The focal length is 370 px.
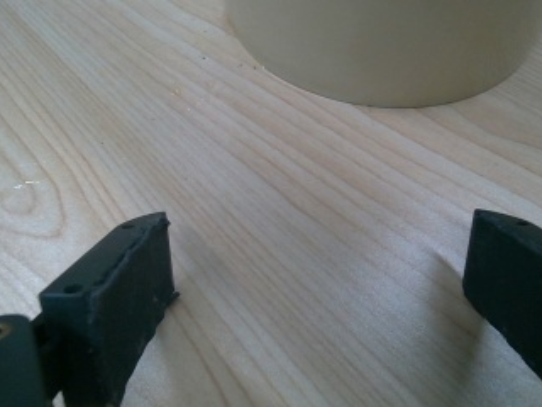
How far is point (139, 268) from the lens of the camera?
70mm

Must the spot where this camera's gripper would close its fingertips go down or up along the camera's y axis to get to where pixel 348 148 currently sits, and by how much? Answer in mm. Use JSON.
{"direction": "up", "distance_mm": 25}

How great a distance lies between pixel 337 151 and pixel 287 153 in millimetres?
17

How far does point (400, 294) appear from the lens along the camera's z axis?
0.326 ft

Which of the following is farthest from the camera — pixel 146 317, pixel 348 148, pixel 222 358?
pixel 348 148

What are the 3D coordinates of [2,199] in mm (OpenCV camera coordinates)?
(-85, -1, 119)

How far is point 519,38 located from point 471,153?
0.040m

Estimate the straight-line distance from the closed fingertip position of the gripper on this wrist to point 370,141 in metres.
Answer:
0.037

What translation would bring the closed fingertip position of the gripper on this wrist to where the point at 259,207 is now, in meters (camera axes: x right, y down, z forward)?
(-0.017, -0.005, 0.002)

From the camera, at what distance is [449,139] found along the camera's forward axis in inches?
4.89

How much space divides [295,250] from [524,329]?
58 mm

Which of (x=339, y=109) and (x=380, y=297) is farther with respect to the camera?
(x=339, y=109)

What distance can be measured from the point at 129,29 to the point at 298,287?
13.1cm

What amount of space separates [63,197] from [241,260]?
2.41 inches

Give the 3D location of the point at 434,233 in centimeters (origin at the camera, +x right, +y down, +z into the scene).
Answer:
(4.9, 0.9, 10.8)

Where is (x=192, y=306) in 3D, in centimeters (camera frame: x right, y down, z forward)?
(-2.1, 2.8, 10.0)

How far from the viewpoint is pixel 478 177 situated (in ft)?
0.383

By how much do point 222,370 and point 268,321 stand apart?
0.054 ft

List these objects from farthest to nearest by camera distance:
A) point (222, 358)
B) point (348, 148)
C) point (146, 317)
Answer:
point (348, 148) → point (222, 358) → point (146, 317)

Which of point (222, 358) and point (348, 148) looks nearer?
point (222, 358)

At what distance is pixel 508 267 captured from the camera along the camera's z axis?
0.073m

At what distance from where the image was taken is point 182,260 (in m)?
0.107

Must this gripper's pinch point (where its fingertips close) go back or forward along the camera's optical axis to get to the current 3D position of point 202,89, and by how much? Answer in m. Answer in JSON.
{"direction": "forward", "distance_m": 0.028}

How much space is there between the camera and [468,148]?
0.122 m

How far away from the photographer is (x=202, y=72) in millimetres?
144

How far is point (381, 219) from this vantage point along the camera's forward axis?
0.111 meters

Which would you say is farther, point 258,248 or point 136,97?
point 136,97
